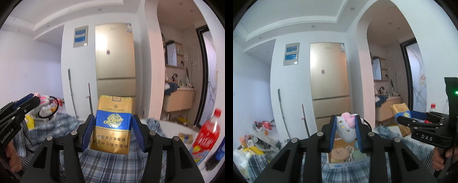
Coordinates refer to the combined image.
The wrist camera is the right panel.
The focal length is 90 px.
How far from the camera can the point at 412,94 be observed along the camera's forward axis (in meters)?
1.611

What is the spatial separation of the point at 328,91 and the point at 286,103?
3.127 feet

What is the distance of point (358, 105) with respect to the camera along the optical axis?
5.167 ft

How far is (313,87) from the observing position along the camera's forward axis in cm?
107.0

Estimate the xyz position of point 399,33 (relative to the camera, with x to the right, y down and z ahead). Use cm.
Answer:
(131.5, -148.4, 139.6)

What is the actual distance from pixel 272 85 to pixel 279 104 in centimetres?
41.5

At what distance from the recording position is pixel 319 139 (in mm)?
67

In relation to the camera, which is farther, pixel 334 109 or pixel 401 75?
pixel 401 75

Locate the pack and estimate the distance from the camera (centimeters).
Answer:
[401,109], 18.6 centimeters

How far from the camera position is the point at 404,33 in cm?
132.1

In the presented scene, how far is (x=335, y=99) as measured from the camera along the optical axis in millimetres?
1163

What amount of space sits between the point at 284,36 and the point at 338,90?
1.839 meters

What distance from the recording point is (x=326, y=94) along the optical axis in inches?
44.29

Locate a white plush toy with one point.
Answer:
[347, 131]

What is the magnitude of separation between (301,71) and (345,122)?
5.462 ft

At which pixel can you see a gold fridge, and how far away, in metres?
(330, 84), 1.138 metres

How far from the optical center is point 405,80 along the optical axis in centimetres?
172.9

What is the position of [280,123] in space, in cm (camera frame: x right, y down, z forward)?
(-131.7, 57.6, 132.3)

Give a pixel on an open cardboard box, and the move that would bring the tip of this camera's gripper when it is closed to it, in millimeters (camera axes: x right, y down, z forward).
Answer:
[345,164], offset (1, 240, 133)

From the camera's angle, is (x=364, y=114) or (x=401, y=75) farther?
(x=401, y=75)

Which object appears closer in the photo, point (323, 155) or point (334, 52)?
point (323, 155)
